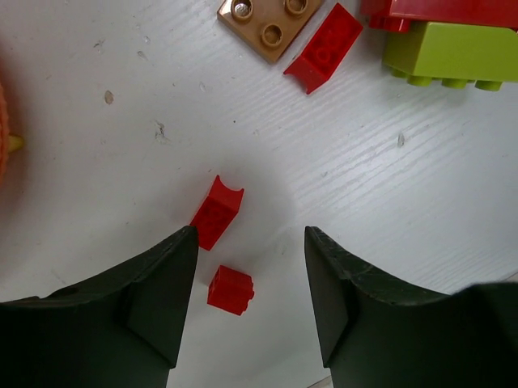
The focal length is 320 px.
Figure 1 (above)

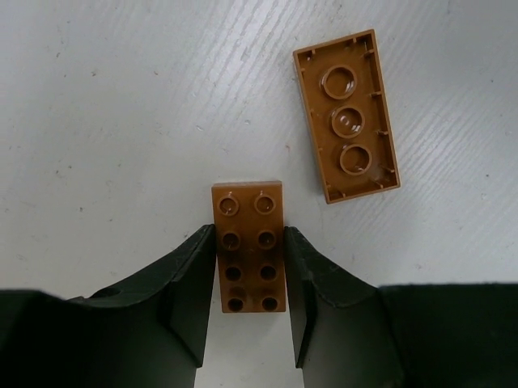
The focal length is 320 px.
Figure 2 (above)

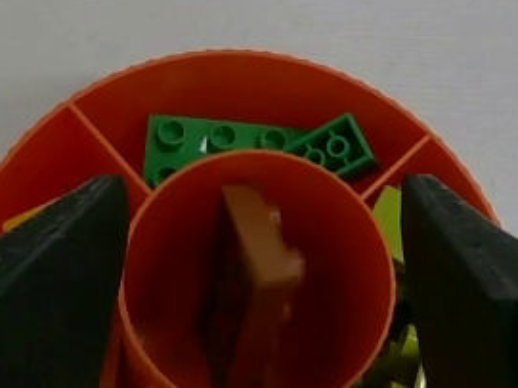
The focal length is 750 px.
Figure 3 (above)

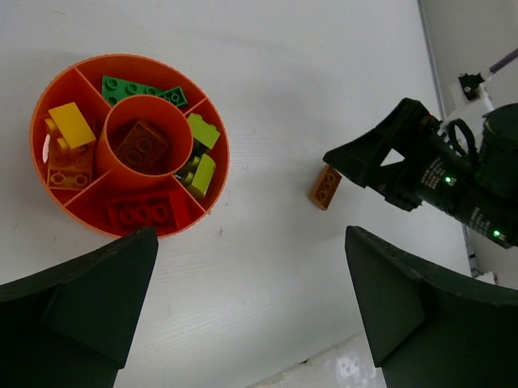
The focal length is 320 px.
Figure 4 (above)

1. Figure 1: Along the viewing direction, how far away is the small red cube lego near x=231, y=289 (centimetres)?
about 16.3cm
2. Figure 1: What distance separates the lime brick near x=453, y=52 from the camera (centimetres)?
about 12.1cm
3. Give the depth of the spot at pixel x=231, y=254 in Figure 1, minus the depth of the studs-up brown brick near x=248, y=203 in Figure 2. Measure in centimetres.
3.2cm
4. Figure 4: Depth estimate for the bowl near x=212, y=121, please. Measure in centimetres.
about 28.8cm
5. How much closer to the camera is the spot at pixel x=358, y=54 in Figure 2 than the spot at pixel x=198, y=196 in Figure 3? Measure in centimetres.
6.4cm
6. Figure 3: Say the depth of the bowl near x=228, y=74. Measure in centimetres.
about 22.3cm
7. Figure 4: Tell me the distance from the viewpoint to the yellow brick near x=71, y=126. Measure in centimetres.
about 23.1cm
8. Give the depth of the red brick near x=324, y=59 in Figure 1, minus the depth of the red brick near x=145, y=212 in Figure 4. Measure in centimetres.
-12.6cm
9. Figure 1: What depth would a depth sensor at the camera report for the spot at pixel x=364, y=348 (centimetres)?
about 6.5cm
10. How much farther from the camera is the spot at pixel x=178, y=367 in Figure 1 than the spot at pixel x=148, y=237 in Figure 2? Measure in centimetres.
3.6cm
